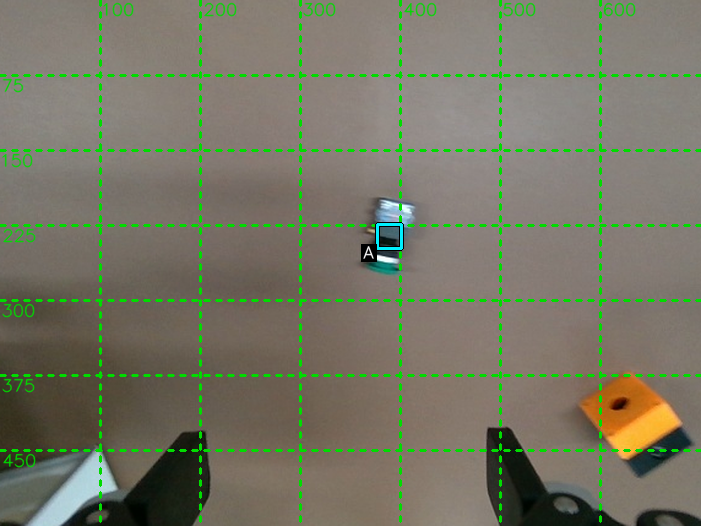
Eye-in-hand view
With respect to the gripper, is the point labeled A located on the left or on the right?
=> Right
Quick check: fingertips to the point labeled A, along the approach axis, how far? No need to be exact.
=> Around 0.34 m
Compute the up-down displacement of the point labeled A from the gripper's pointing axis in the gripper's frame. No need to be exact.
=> Up 0.05 m
